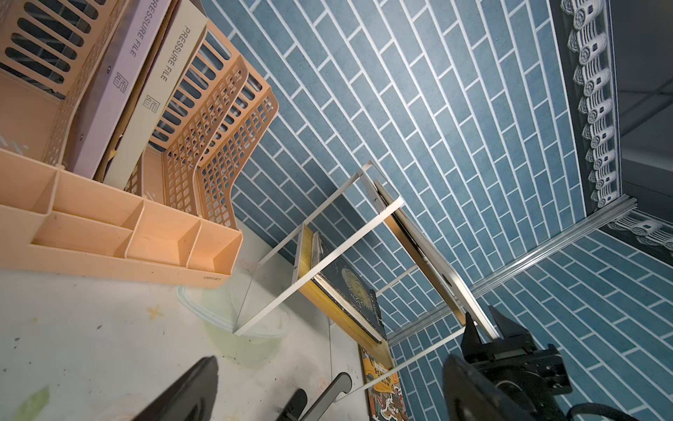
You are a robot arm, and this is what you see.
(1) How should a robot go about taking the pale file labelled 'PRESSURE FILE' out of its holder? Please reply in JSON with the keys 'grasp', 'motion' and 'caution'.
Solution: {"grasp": "pinch the file across its narrow spine, near the free upper end", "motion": "draw it gently up and out of the organiser, along the direction it stands", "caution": "avoid dragging out the neighbouring files or tipping the plastic organiser"}
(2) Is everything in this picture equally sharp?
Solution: No, the dark gripper parts at the bottom edge are blurry while most of the scene behind them is fairly clear.
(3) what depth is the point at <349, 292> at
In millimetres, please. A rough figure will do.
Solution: 448 millimetres
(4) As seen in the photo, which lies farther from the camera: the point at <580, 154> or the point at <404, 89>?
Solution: the point at <580, 154>
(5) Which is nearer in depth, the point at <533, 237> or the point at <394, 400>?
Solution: the point at <394, 400>
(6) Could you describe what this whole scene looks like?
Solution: A tilted view shows a pale, patterned tabletop with a peach plastic desk organiser holding files on the left, and a thin white frame with book-like items in the middle. Behind them are walls with a blue brick pattern and pale grout lines, topped by a decorative border. A black device with a cable sits at the lower right, and dark, blurry gripper parts show along the bottom edge.
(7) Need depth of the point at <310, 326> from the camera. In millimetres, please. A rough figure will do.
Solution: 608 millimetres
